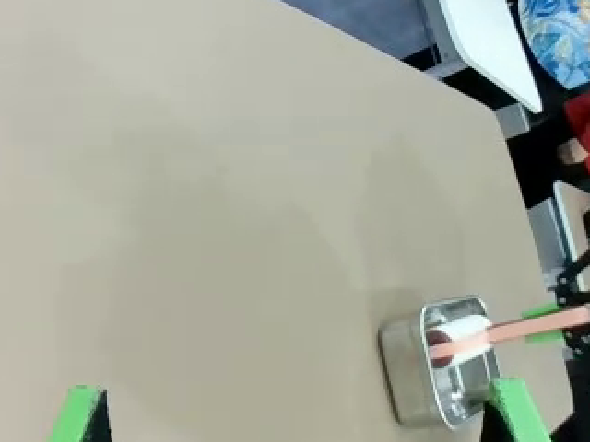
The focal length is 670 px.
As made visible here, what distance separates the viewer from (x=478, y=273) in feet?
3.03

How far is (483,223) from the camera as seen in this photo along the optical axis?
39.43 inches

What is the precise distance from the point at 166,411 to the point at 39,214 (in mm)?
151

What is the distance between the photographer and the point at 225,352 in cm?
48.1

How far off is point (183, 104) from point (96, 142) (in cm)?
10.3

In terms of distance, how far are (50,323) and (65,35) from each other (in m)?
0.20

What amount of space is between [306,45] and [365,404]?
38.2 centimetres

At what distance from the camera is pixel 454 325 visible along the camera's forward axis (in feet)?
2.22

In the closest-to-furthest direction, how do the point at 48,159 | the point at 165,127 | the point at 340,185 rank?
the point at 48,159 → the point at 165,127 → the point at 340,185

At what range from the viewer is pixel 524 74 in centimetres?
163.9

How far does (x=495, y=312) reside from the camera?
94.2 cm

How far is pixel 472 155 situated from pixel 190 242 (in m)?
0.69

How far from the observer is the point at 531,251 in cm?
118.5

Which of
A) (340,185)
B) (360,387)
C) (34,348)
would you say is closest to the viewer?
(34,348)

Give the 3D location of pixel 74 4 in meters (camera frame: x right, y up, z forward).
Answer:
(-0.161, 0.159, 0.455)

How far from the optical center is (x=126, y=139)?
1.518ft

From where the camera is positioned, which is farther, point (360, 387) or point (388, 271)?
point (388, 271)

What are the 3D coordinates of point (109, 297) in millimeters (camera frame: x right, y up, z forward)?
(-118, -49, 413)

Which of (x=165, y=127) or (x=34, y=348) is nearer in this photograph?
(x=34, y=348)

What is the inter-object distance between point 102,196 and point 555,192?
74.48 inches

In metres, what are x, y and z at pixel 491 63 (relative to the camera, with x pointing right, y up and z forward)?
(0.427, 0.342, 1.387)

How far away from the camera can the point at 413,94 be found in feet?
3.05

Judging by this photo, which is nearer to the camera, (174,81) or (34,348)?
(34,348)
